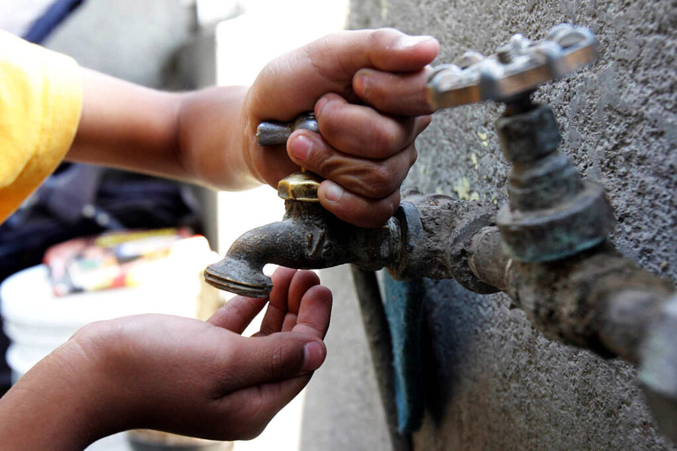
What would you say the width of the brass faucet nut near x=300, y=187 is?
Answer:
0.7 inches
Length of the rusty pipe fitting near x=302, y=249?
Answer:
3.5 inches
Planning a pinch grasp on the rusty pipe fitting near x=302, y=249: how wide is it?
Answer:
1.2 inches
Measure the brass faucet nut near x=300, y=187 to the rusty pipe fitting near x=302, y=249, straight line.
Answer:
1.1 inches
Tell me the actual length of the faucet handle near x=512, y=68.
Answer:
2.3 inches
